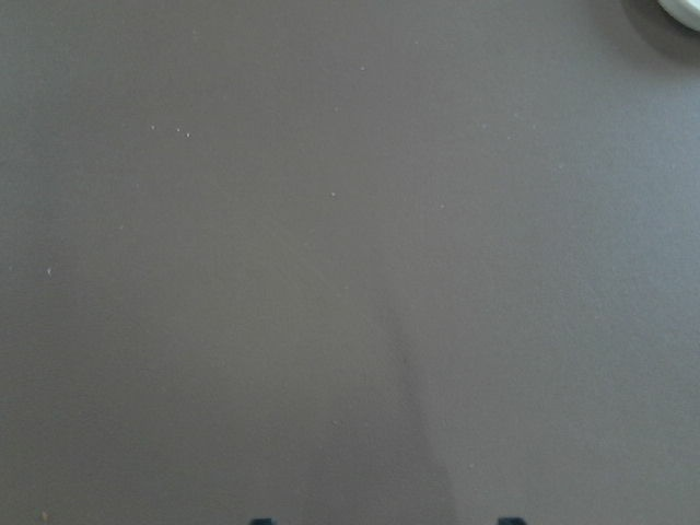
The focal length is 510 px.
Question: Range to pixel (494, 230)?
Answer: Roughly 18.8 centimetres.

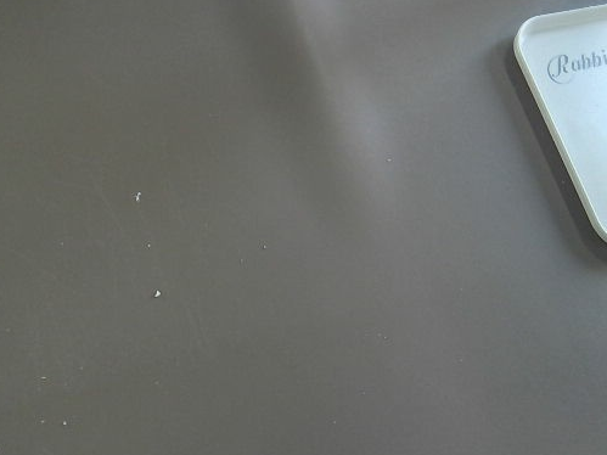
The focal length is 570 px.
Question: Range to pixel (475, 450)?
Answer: Roughly 38.7 centimetres.

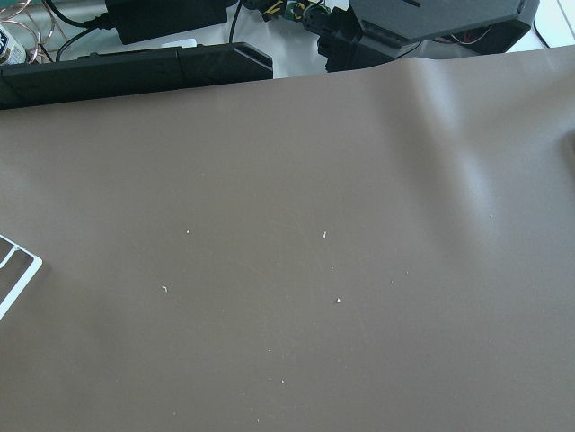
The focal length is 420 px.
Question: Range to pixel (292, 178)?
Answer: Roughly 47.1 centimetres.

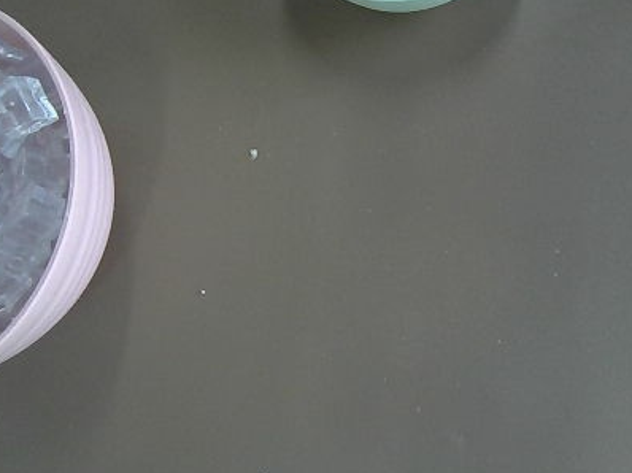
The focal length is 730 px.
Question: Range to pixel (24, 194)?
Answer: Roughly 37.7 centimetres.

